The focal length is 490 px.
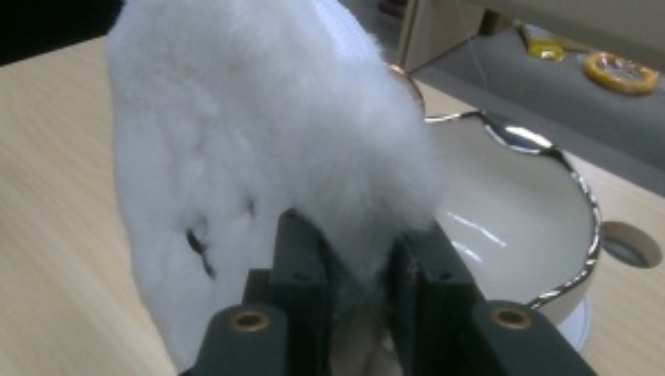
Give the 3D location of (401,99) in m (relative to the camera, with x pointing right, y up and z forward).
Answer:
(0.012, 0.016, 0.088)

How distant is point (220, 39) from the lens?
0.327 feet

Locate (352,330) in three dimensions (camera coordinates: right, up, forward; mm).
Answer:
(4, -28, 94)

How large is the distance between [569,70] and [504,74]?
31.2cm

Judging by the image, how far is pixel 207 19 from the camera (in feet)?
0.33

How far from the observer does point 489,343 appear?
0.216ft

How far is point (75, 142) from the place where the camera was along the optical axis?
0.40 meters

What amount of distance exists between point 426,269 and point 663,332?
0.33 m

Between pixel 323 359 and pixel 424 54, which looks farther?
pixel 424 54

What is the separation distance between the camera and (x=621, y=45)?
1.38 meters

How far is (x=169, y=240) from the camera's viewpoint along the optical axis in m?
0.15

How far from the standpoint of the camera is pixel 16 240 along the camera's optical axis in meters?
0.32

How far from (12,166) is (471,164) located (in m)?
0.35

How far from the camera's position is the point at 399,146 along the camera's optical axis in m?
0.08

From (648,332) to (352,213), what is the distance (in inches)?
12.85

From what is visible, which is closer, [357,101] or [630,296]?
[357,101]

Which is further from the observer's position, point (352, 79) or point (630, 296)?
point (630, 296)
